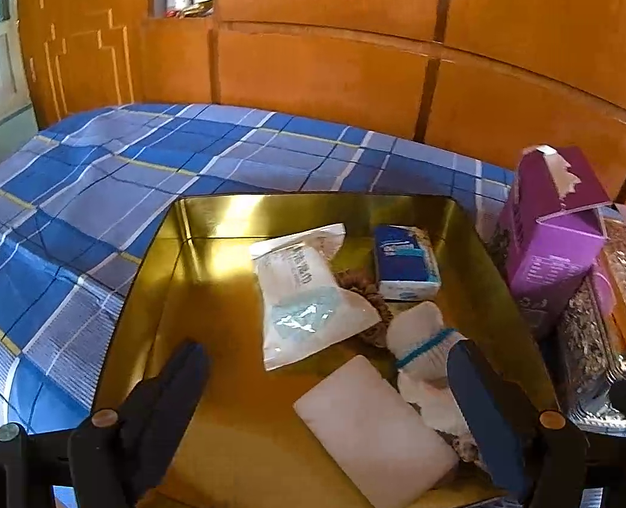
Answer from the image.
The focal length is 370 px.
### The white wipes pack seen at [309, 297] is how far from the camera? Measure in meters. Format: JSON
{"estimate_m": 0.254}

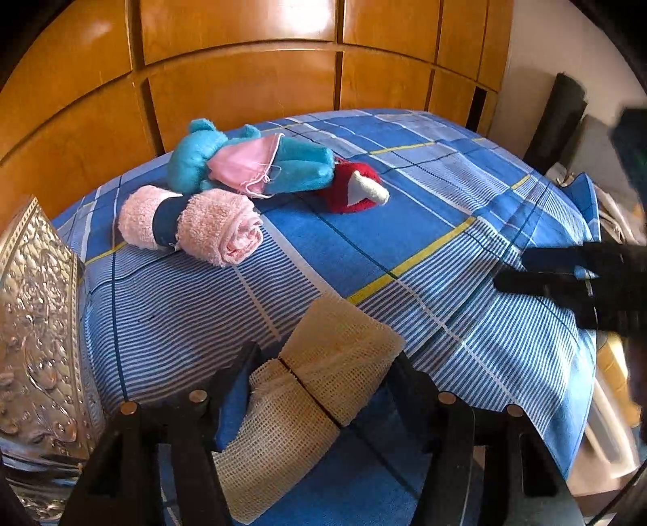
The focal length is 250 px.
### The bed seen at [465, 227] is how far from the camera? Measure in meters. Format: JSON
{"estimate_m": 0.195}

